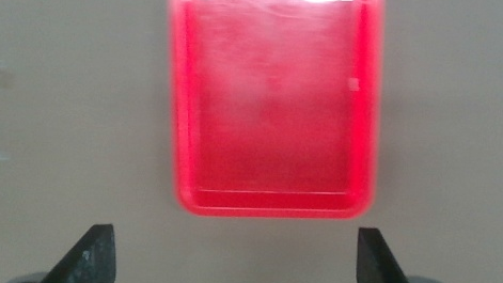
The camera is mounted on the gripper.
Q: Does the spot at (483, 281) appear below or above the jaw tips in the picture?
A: below
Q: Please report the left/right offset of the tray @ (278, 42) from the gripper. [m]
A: 0.029 metres to the right
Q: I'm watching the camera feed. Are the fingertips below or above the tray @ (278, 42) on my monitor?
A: below
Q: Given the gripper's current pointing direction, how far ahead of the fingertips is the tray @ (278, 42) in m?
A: 0.399 metres
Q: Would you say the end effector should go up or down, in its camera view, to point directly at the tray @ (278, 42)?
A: up
